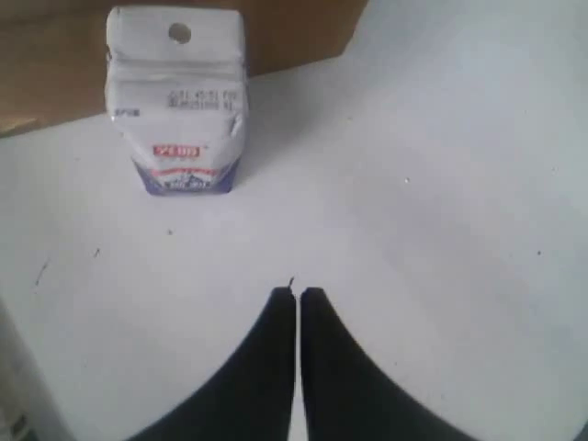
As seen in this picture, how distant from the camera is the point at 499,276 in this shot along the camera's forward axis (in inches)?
10.65

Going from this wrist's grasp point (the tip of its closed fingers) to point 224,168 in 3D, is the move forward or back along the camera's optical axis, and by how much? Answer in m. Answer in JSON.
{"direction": "forward", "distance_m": 0.081}

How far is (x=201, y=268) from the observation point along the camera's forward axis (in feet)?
0.77

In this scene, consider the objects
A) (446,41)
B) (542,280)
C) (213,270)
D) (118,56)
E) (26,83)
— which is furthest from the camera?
(446,41)

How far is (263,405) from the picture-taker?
2.66 inches

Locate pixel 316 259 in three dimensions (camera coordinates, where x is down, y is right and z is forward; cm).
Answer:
(3.3, 1.3, 25.0)

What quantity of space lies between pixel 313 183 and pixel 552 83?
0.19 metres

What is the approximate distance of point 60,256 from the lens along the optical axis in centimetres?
22.3

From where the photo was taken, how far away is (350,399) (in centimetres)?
6.9

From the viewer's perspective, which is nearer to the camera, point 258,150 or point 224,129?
point 224,129

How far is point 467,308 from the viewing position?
261 mm

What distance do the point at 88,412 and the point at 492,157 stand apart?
0.879 feet

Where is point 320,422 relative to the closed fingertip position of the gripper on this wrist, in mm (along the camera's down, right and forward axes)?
(0, 2, -54)

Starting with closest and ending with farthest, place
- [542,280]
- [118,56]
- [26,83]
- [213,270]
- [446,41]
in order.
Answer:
[118,56] → [26,83] → [213,270] → [542,280] → [446,41]

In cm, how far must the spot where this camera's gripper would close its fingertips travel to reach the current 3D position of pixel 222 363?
12.2

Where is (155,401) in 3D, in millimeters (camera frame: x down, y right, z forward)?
(95, -65, 215)

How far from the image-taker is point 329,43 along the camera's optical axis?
10.40 inches

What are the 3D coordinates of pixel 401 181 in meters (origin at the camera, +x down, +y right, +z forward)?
(-0.011, 0.066, 0.275)

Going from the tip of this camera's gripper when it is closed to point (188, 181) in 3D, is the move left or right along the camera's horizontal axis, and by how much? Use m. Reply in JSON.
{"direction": "left", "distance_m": 0.050}

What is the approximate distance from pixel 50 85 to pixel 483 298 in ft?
0.83

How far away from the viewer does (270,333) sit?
3.57 inches

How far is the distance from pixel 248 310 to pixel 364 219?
8.4 cm

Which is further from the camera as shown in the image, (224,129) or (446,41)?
(446,41)

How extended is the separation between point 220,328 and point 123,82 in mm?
133

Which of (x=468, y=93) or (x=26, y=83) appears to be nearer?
(x=26, y=83)

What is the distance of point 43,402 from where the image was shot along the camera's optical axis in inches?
8.08
